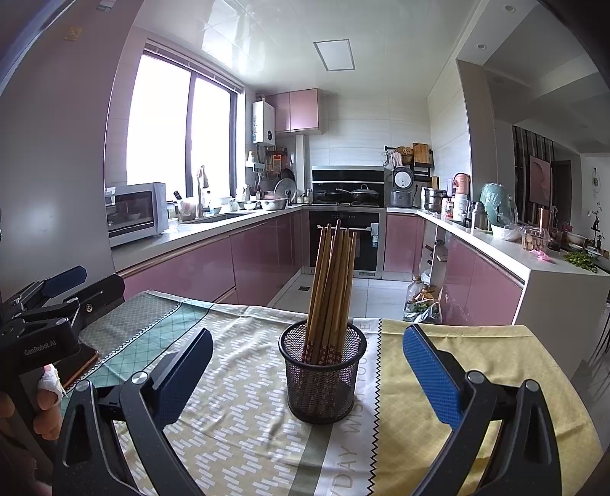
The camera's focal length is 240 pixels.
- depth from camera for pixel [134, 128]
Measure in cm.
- Roughly 105.8 cm from the viewpoint.
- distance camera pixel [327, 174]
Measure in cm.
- Its depth is about 275.6 cm.
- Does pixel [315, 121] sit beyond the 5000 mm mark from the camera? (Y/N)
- N
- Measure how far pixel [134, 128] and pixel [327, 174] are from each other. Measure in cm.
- approx 222.8 cm
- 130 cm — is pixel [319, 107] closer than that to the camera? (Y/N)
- N
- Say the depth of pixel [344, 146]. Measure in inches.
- 106.7 in, roughly.
